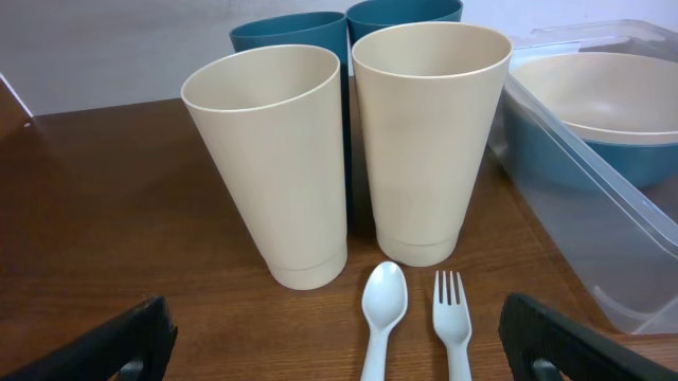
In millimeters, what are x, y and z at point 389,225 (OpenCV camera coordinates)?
(37, 27, 264)

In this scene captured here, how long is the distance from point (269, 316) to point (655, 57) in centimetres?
43.1

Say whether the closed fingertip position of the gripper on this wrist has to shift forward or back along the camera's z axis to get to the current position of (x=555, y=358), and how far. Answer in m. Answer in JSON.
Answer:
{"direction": "back", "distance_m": 0.022}

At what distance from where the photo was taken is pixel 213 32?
1.799 ft

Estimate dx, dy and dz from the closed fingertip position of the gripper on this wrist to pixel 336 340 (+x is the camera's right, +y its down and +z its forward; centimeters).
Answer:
(-0.2, 7.2, 14.8)

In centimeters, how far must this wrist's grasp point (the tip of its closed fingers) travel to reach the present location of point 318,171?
11.5

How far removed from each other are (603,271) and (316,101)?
0.725 feet

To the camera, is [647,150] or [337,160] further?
[647,150]

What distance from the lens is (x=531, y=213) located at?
0.32m

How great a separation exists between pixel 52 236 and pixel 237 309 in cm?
24.8

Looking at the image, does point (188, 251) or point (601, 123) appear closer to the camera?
point (188, 251)

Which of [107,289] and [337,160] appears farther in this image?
[107,289]

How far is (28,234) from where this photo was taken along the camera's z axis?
14.58 inches

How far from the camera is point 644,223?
0.18 m

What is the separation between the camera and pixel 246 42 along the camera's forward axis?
0.24 metres

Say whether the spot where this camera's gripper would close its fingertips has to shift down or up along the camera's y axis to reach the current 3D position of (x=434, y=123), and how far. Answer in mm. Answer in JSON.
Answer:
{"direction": "up", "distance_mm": 71}

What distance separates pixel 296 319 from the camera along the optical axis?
25.9 centimetres

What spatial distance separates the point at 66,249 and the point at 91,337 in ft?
1.18

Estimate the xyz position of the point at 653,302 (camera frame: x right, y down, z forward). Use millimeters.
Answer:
(181, 64, 197)

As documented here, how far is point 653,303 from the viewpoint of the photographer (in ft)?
0.65

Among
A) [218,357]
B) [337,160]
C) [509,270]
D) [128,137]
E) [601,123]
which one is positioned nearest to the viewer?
[337,160]

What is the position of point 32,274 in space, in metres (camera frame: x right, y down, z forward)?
(-0.294, 0.080, 0.324)

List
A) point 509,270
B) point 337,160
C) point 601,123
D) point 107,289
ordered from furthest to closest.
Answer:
point 601,123 > point 107,289 > point 509,270 > point 337,160

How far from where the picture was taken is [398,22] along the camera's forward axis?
0.30 meters

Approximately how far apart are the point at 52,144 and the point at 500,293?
0.65m

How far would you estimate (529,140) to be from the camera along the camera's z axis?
0.28 m

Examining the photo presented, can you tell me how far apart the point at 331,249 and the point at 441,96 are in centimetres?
13.6
